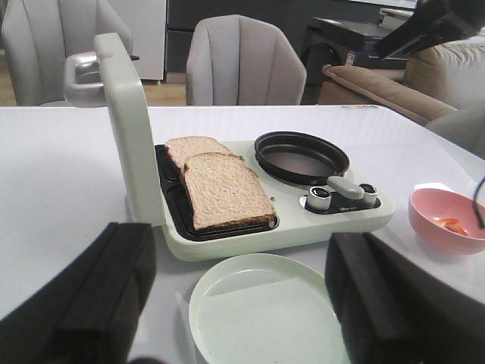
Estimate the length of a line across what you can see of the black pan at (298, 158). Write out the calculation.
Physical size ≈ 15.6 cm
Edges: (255, 147), (346, 170)
Size in pixels = sqrt((346 - 255)^2 + (170 - 147)^2) = 94 px
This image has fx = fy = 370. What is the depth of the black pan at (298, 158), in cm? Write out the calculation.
Depth = focal length * physical size / size in pixels = 370 * 15.6 / 94 = 61.4 cm
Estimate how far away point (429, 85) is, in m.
1.863
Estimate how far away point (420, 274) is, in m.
0.082
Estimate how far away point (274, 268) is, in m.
0.481
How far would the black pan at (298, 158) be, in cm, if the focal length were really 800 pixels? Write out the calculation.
Depth = focal length * physical size / size in pixels = 800 * 15.6 / 94 = 132.8 cm
